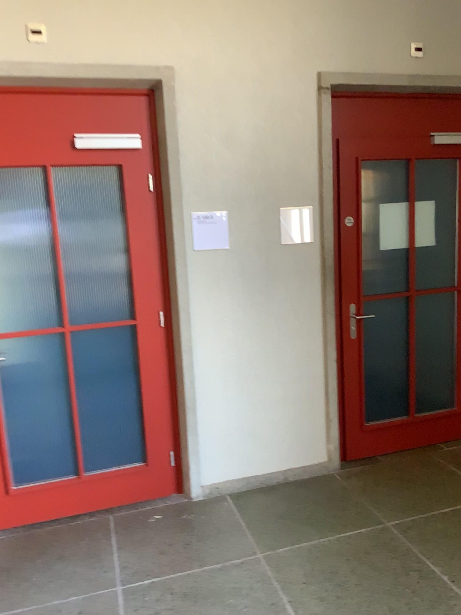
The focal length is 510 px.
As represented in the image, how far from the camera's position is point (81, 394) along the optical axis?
2898 millimetres

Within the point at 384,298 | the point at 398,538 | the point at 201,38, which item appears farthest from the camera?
the point at 384,298

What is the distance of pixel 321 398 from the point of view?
10.9ft

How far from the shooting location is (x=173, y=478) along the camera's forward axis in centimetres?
314

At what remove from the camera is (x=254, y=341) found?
3.11 m

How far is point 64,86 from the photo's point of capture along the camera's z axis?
2670mm

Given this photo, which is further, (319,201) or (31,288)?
(31,288)

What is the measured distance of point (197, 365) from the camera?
3.03 meters

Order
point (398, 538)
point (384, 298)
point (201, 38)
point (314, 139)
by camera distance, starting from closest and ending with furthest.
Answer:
point (398, 538)
point (201, 38)
point (314, 139)
point (384, 298)

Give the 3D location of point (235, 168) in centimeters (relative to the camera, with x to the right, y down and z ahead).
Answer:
(3, -76, 294)

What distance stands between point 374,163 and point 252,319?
50.4 inches

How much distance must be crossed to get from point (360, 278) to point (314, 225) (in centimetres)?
50

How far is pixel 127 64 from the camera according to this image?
2.67m

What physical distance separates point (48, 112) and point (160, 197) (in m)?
0.72

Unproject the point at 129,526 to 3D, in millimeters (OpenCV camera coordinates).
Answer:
(-551, 1242, 2824)

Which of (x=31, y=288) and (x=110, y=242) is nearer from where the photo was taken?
(x=110, y=242)

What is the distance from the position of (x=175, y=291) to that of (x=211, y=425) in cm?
85

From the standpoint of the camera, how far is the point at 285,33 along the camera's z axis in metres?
2.92

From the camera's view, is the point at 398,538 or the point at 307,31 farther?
the point at 307,31

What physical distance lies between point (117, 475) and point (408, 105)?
292 cm

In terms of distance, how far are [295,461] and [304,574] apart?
3.16ft

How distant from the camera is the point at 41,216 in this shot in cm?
281

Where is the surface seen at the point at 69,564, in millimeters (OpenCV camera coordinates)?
(-787, 1298, 2521)
